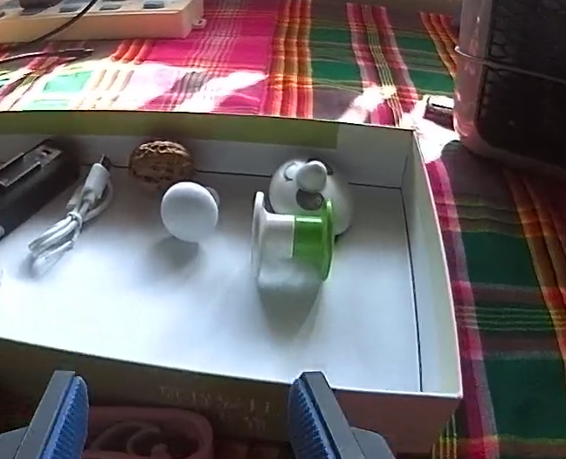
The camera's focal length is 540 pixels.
The pink ear-hook earpiece at [157, 451] — depth?
Answer: About 0.144 metres.
Identify the one closer to the camera: the surface at [182, 251] or the surface at [546, 349].
Answer: The surface at [546, 349].
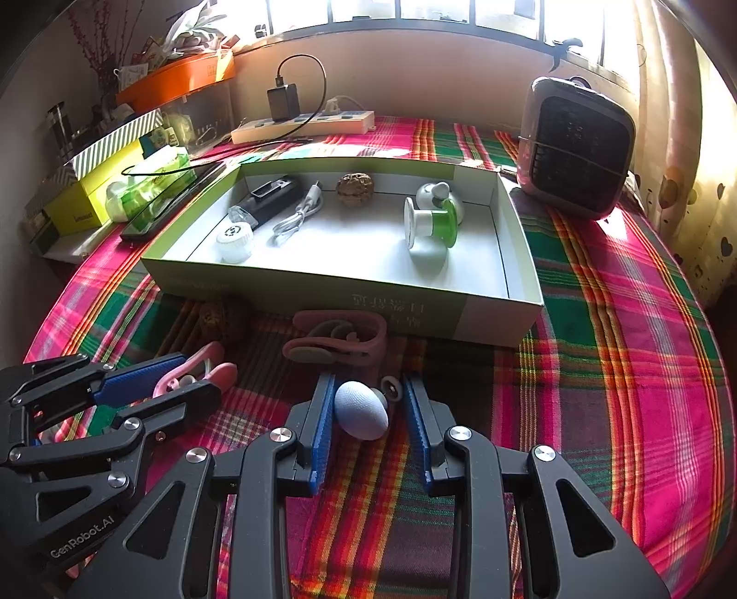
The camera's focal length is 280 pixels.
The box at [323, 295] — depth?
Answer: About 0.132 metres.
Identify the one closer to the camera: the surface at [453, 457] or the surface at [124, 268].
Answer: The surface at [453, 457].
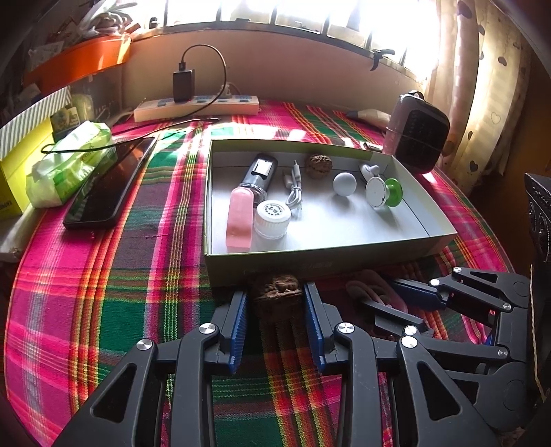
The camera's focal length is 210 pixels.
The plaid-covered table at [103, 309] — depth?
Answer: About 0.105 metres.
Identify the one closer to the camera: the white ball at [343, 183] or the surface at [183, 79].
Answer: The white ball at [343, 183].
